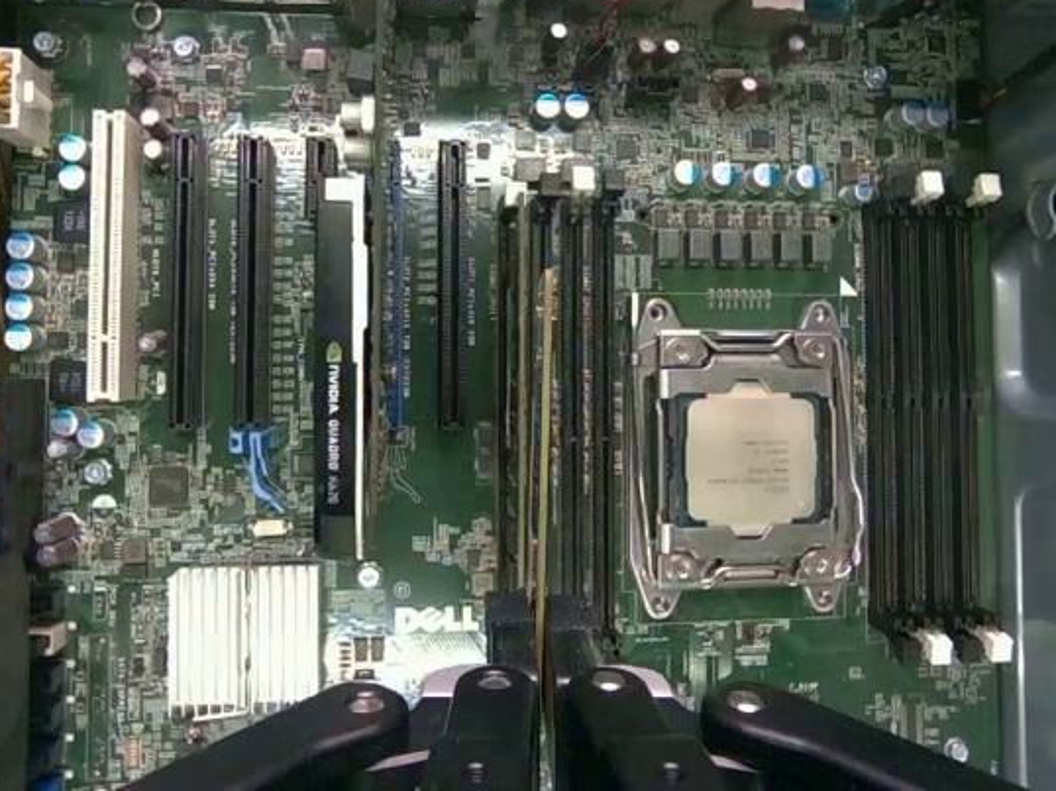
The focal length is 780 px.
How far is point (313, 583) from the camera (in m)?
0.236
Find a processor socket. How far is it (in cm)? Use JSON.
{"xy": [740, 466], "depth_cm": 24.9}
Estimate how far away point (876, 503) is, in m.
0.257
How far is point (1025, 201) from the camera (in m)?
0.256
